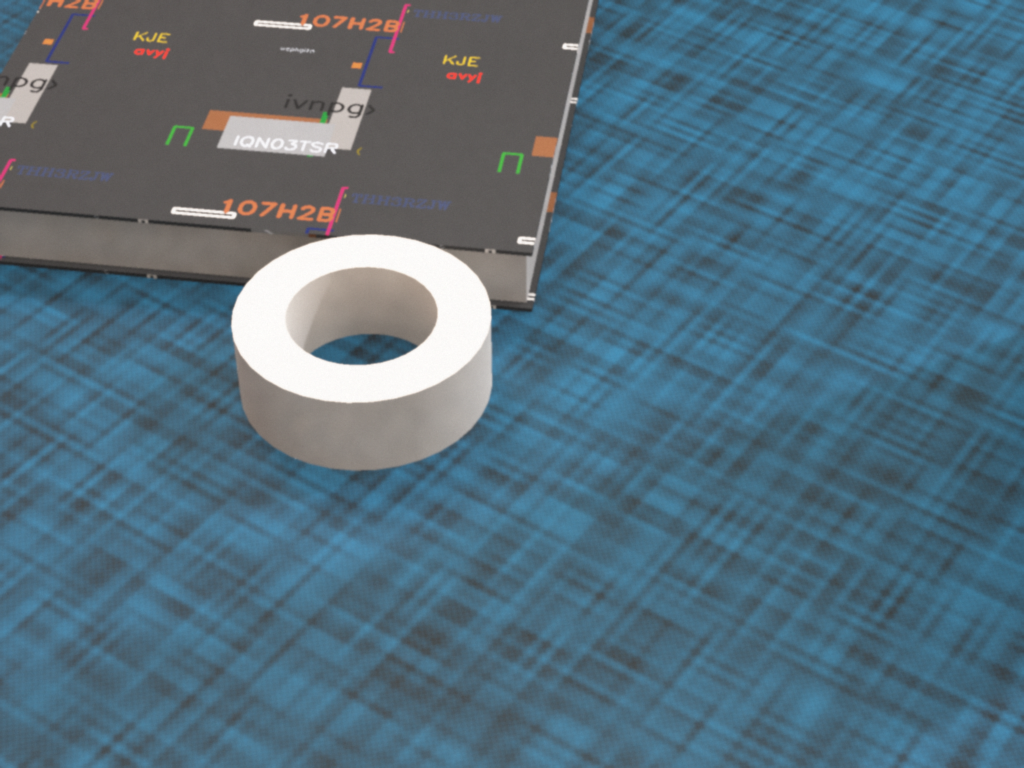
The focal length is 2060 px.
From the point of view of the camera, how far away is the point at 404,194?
1.524 ft

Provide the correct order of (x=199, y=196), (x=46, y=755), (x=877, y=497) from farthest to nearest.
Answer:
(x=199, y=196)
(x=877, y=497)
(x=46, y=755)

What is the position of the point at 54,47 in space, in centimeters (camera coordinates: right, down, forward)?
(-11.3, -8.3, 51.0)

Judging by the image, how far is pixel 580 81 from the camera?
0.526 m

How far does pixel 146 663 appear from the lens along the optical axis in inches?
15.16

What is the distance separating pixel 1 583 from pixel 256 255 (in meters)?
0.101

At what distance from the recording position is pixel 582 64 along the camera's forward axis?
53.2 centimetres

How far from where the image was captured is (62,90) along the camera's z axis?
496 mm

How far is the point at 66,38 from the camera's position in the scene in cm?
51.3

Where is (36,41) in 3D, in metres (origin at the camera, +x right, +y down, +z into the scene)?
(-0.118, -0.085, 0.512)

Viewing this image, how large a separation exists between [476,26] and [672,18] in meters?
0.062

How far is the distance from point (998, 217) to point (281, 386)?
0.180 m

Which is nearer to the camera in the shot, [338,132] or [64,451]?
[64,451]

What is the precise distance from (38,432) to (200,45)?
0.124 meters

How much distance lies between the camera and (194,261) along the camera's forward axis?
18.39 inches

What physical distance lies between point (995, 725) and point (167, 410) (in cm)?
18.2

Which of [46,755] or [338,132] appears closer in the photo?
[46,755]

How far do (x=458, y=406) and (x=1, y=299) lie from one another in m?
0.114

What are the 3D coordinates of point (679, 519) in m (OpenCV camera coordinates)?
(0.033, 0.027, 0.412)

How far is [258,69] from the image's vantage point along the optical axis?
50.2cm

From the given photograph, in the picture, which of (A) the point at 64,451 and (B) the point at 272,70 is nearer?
(A) the point at 64,451

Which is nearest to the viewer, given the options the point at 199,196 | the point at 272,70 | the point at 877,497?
the point at 877,497

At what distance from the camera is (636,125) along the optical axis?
0.513 meters
